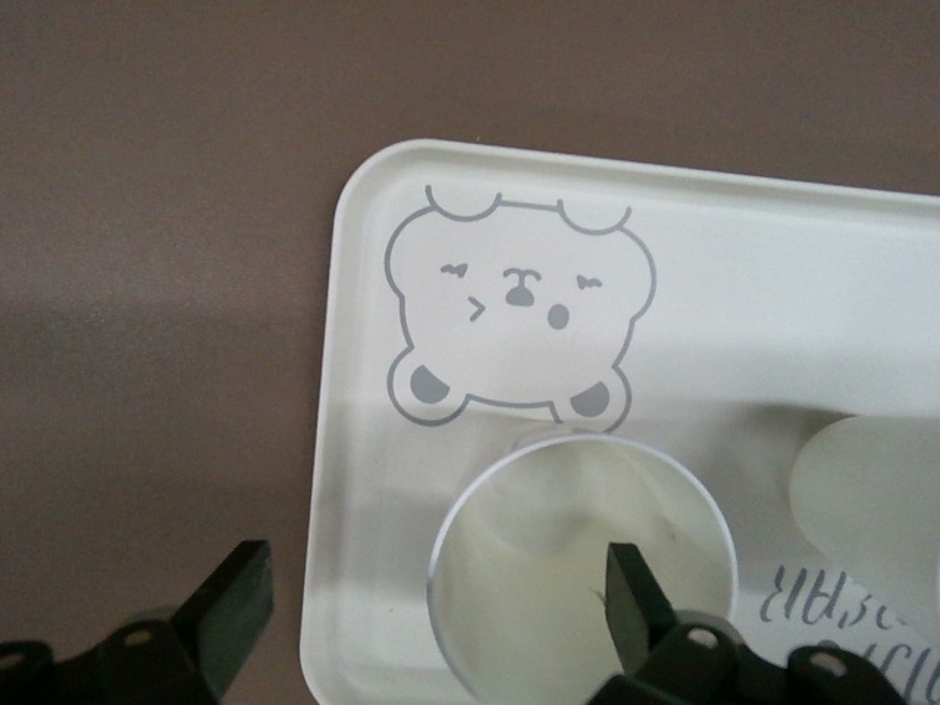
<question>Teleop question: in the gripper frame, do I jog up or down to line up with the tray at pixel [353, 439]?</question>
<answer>up</answer>
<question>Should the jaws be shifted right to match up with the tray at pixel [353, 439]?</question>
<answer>no</answer>
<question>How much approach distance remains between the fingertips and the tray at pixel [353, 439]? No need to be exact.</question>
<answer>~2 in</answer>
